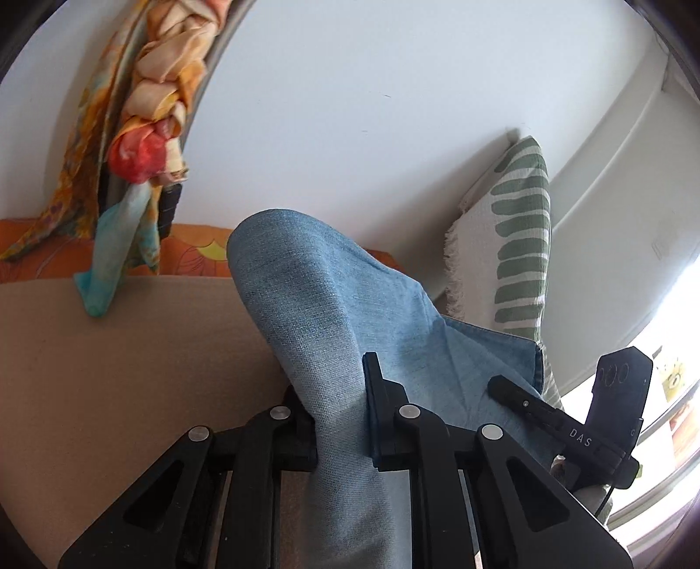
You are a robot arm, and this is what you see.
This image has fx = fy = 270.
Q: Work out how far the spot at pixel (249,236) is from the camera's viewpoint.
A. 6.3 cm
B. 11.2 cm
A: B. 11.2 cm
Q: What distance is the spot at pixel (128,184) from the camera at?
A. 27.4 cm
B. 7.3 cm
C. 11.3 cm
D. 17.6 cm
A: C. 11.3 cm
Q: what is distance of the spot at pixel (309,181) to the camera
A. 126.9 cm
B. 32.7 cm
C. 80.8 cm
D. 51.4 cm
A: B. 32.7 cm
Q: Range to the spot at pixel (471,372)?
A. 4.8 cm
B. 10.1 cm
C. 21.2 cm
A: C. 21.2 cm
Q: Let me know the depth of the spot at pixel (221,363).
A. 19.8 cm
B. 35.7 cm
A: A. 19.8 cm
Q: Estimate the distance from the camera to the spot at pixel (308,331).
A. 21.7 cm
B. 9.9 cm
C. 6.7 cm
D. 14.7 cm
A: B. 9.9 cm
Q: Give me the range from the camera to the spot at pixel (565,279).
A. 90.2 cm
B. 185.2 cm
C. 380.3 cm
A: A. 90.2 cm
